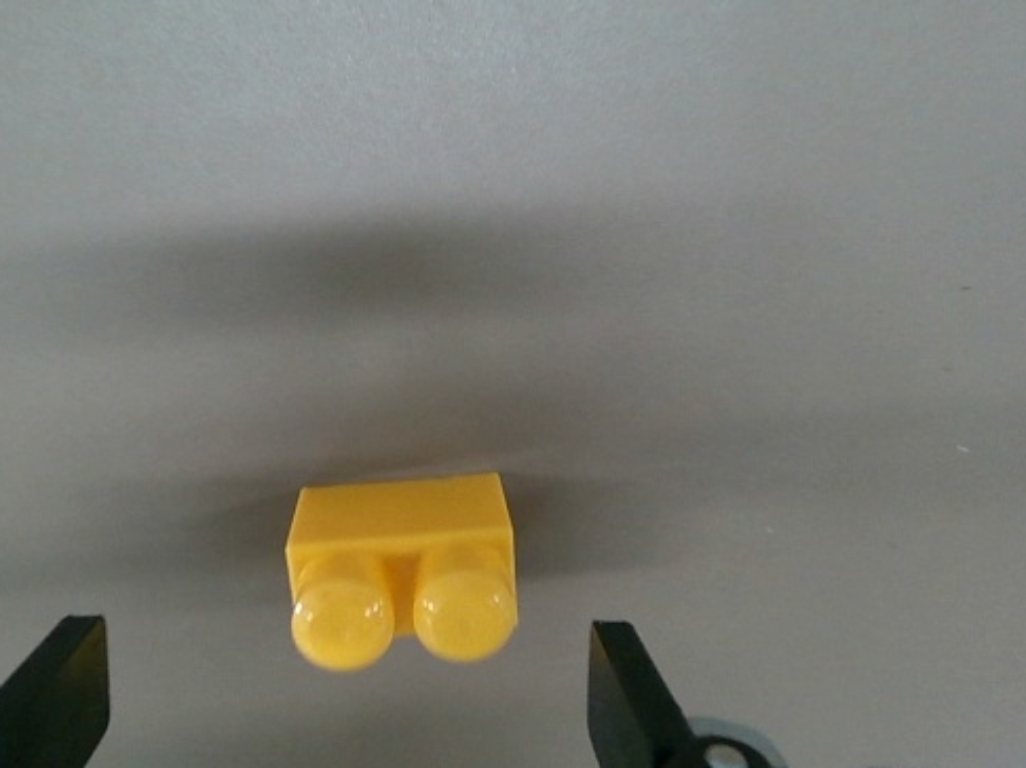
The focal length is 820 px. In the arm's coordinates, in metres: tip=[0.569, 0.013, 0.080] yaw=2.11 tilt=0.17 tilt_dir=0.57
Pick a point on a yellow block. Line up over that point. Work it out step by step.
Yellow block: at (389, 558)
Spot straight below the gripper: (368, 454)
Offset right in the picture ≈ 0.007 m
Offset up in the picture ≈ -0.014 m
Picture right, in the arm's axes = (cos(yaw), sin(yaw)) = (cos(2.11), sin(2.11)) = (-0.513, 0.858)
Picture up, in the arm's axes = (-sin(yaw), cos(yaw)) = (-0.858, -0.513)
Move = offset right × picture right + offset up × picture up = 0.007 × (-0.513, 0.858) + (-0.014) × (-0.858, -0.513) = (0.008, 0.013) m
Goal = tip + move = (0.569, 0.013) + (0.008, 0.013) = (0.577, 0.026) m
Distance to move = √(0.008² + 0.013²) = 0.015 m
Lined up already (within 0.02 m)? 0.015 < 0.02, so yes
